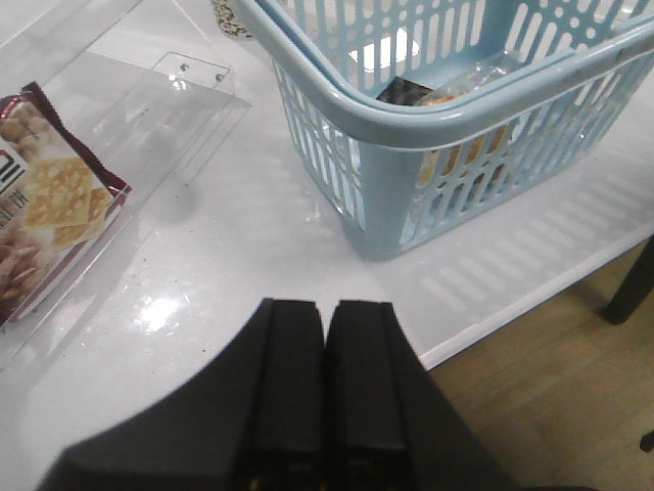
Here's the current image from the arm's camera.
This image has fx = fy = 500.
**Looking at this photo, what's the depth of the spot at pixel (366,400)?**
3.1 inches

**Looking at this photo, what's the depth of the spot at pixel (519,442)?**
42.7 inches

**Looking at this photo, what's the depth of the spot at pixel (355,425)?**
2.9 inches

